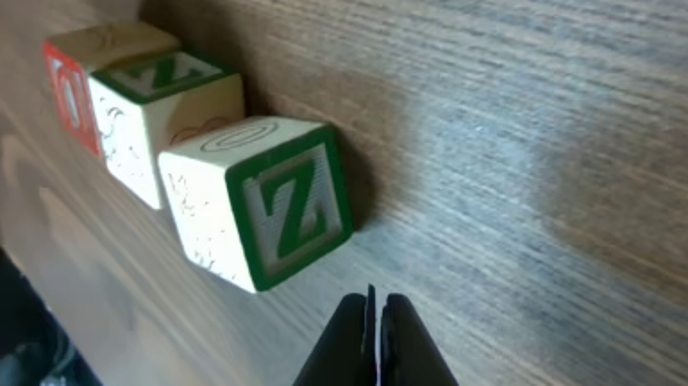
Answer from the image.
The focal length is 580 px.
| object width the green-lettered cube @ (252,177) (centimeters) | 4.2 |
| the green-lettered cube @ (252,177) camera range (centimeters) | 12.1 |
